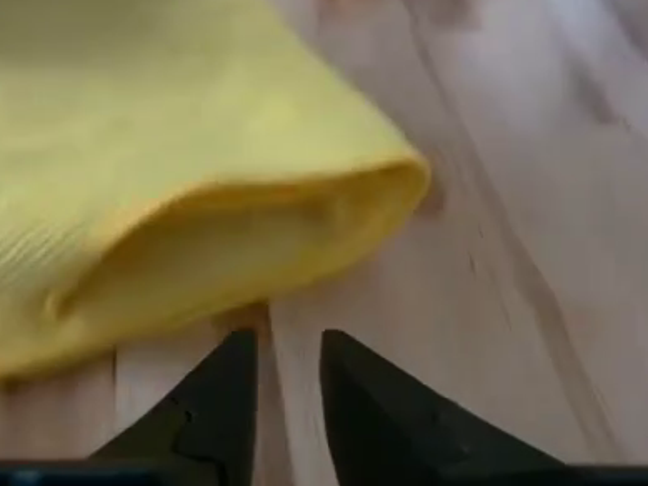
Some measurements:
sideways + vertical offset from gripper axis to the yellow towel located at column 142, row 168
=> Move 0.038 meters left and 0.031 meters up.
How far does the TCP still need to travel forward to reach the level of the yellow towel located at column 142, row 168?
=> It's 0.042 meters.
